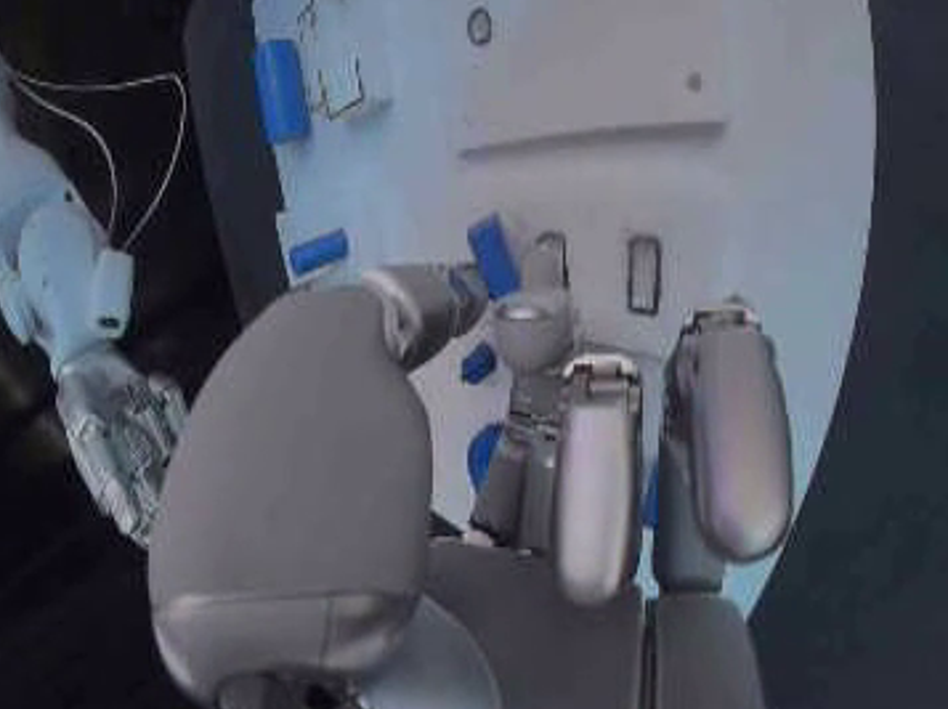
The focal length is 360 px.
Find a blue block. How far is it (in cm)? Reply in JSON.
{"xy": [280, 80], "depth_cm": 20.4}
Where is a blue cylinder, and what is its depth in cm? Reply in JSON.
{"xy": [327, 248], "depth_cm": 22.8}
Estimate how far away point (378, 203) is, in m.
0.21
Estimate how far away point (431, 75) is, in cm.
15.6
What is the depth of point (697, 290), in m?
0.11
